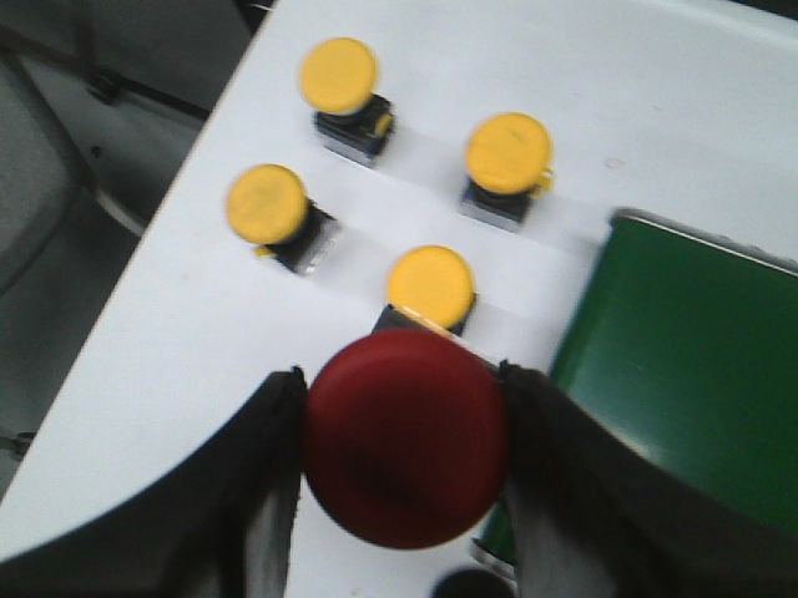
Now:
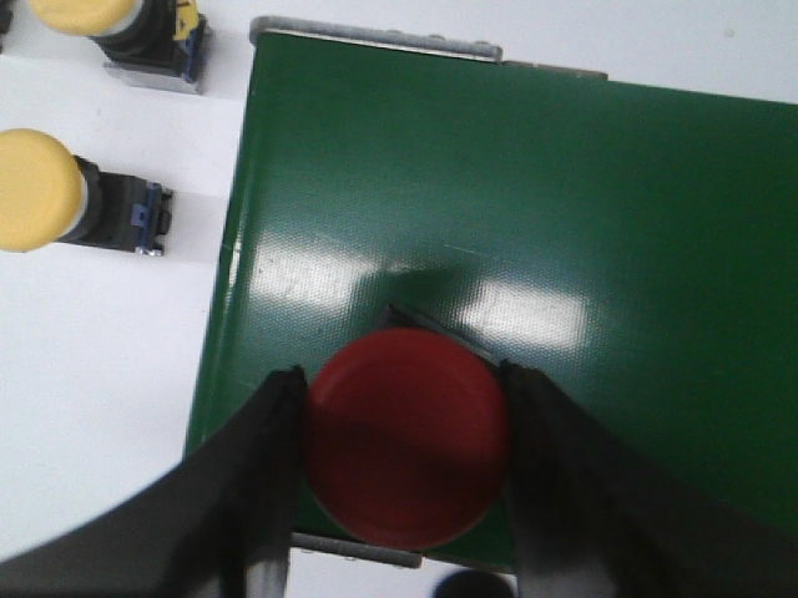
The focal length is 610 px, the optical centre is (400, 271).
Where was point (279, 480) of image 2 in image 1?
on the gripper
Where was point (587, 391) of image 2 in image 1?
out of view
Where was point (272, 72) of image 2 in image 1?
[626, 248]
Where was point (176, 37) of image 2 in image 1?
[528, 197]
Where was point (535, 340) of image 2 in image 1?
out of view
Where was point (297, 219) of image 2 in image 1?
[624, 358]
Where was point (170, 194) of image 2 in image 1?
[473, 301]
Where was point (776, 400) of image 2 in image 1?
out of view
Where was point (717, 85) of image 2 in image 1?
out of view
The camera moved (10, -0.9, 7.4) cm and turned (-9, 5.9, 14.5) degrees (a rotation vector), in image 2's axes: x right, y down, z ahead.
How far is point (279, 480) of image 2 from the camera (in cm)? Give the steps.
In image 1: it moves with the camera, so can't triangulate
Estimated depth ≈ 10.1 cm
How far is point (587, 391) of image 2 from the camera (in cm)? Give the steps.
In image 1: out of view, so can't triangulate
Estimated depth ≈ 18.4 cm
